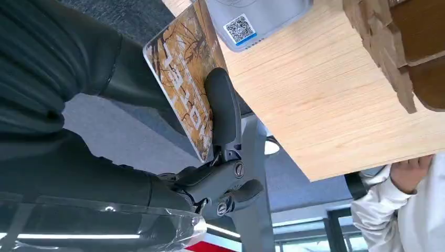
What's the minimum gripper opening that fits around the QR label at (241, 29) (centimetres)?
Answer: About 2.1 cm.
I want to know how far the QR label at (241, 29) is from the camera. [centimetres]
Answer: Around 20.8 cm.
